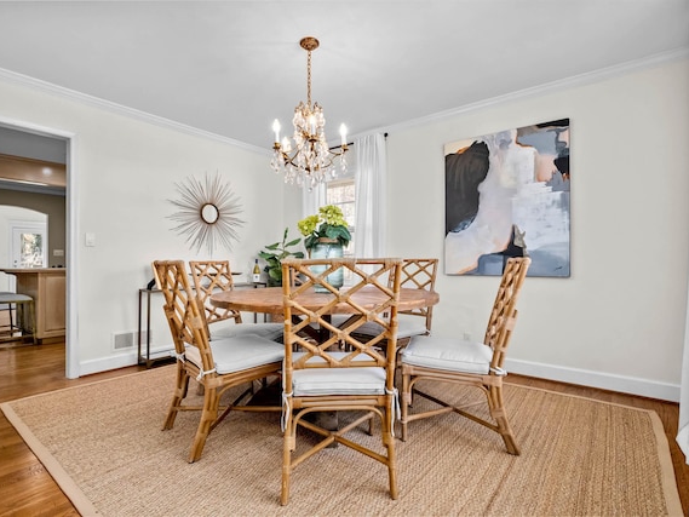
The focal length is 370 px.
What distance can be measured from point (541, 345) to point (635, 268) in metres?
0.91

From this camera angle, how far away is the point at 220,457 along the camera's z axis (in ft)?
5.99

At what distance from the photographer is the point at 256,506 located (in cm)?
146

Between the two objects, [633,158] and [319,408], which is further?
[633,158]

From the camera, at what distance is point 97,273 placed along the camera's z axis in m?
3.27

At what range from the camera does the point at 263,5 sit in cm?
204

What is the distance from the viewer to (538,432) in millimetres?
2132

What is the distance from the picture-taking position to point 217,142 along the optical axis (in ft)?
13.9

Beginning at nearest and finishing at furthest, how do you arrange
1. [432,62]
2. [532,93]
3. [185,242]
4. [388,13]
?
1. [388,13]
2. [432,62]
3. [532,93]
4. [185,242]

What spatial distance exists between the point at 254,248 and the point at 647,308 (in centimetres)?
393

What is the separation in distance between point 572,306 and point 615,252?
1.72 feet

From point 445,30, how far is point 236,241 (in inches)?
125

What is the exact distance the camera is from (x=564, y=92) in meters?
3.07

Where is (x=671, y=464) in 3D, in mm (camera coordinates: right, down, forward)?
(1577, 994, 1819)

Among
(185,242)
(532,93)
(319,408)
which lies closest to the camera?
(319,408)

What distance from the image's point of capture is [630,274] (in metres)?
2.82

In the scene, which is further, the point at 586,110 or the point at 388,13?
the point at 586,110

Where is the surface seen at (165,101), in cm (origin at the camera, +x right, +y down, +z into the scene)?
(-163, -143, 326)

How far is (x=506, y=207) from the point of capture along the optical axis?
3306 mm

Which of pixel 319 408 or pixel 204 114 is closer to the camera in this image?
pixel 319 408

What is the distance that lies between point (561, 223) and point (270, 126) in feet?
9.67

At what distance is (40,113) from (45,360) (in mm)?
2385

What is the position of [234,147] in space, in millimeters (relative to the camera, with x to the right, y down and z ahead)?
(-1354, -1366, 4430)
